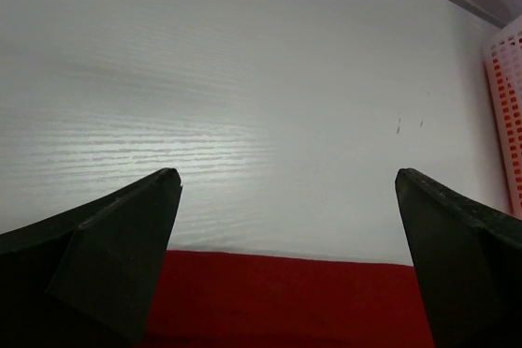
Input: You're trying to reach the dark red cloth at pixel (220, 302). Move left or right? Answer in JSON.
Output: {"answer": "left"}
